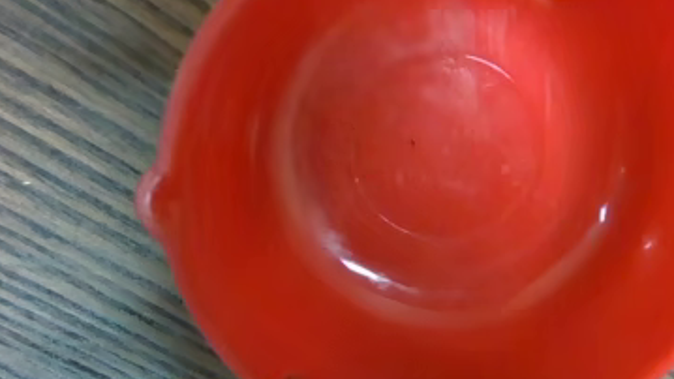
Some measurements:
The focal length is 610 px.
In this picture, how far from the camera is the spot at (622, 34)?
8.1 centimetres
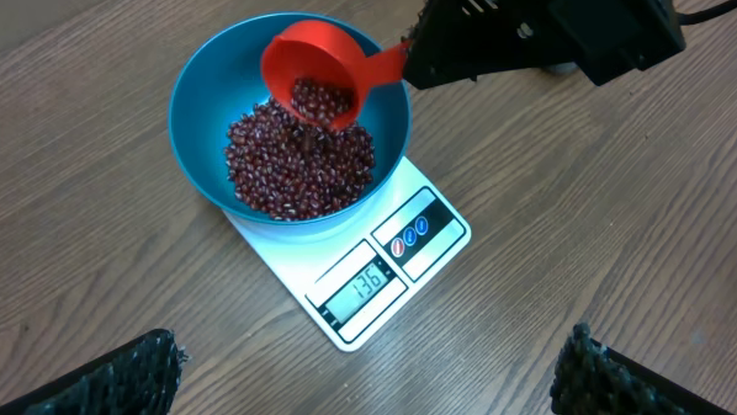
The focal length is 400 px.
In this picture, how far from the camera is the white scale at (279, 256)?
32.4 centimetres
